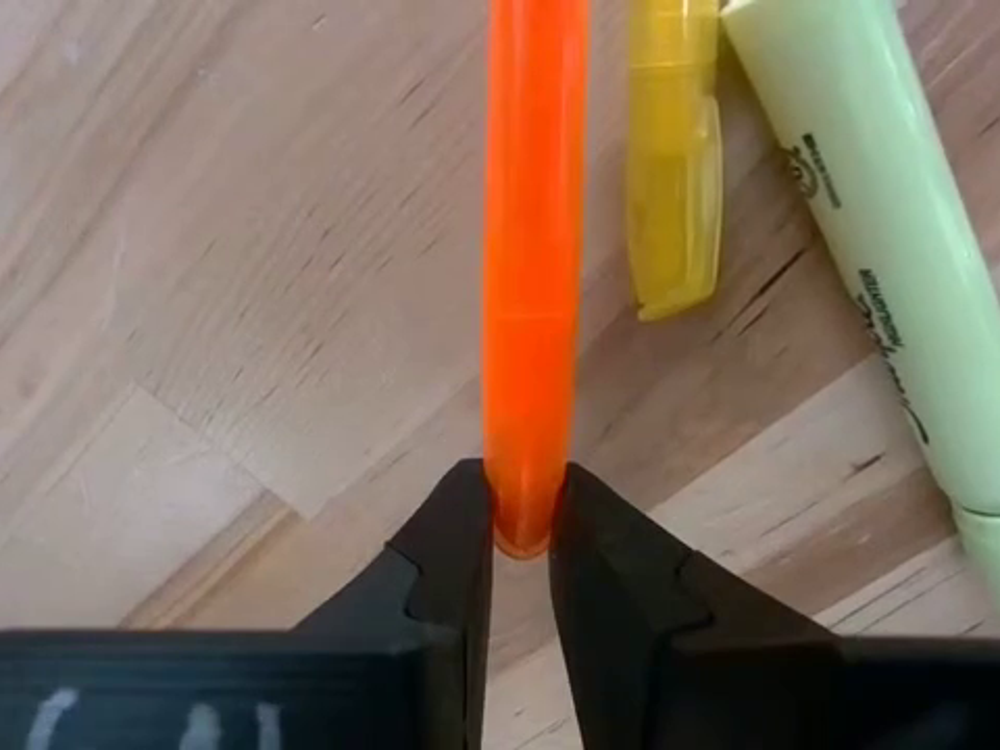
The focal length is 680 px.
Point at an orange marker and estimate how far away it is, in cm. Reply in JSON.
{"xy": [534, 248], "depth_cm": 8.3}
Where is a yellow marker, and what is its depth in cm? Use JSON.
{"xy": [671, 169], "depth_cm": 10.1}
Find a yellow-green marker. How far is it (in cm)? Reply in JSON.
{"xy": [898, 292], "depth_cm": 10.1}
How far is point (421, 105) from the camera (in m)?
0.11
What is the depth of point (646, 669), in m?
0.07
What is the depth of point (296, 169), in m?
0.11
